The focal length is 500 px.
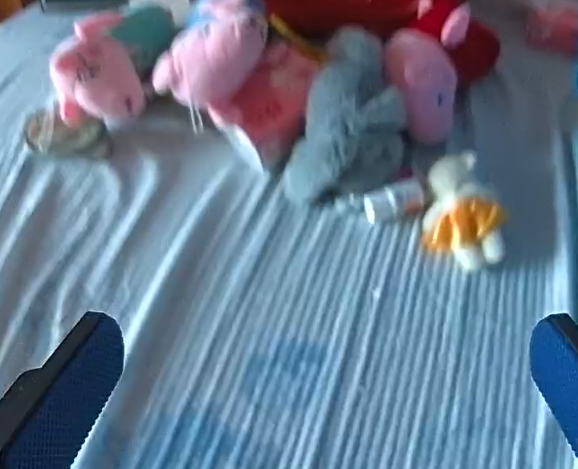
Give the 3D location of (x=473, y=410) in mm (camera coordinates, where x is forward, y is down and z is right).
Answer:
(332, 133, 132)

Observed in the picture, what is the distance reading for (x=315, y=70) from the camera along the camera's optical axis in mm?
486

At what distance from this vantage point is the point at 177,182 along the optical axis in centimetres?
49.6

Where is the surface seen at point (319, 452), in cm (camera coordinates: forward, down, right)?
(32.6, 15.5, 1.9)

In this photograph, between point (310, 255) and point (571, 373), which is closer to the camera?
point (571, 373)

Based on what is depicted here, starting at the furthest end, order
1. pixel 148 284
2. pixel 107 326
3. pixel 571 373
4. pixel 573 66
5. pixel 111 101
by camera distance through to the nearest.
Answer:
pixel 573 66
pixel 111 101
pixel 148 284
pixel 107 326
pixel 571 373

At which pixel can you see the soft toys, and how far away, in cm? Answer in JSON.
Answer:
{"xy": [217, 74], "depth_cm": 42.9}

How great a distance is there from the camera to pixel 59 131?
49.8cm

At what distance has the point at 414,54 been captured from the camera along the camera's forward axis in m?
0.45

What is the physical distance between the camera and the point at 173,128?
0.55 m

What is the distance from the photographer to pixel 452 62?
48.4 cm

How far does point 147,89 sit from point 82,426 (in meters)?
0.53

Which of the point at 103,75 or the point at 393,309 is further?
the point at 103,75

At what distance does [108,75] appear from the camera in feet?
1.56

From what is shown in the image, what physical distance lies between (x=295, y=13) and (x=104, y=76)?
0.866ft

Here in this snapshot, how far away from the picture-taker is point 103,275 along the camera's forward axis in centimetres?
43.3

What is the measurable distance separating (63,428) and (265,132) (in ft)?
1.31

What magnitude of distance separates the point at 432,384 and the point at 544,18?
0.53m
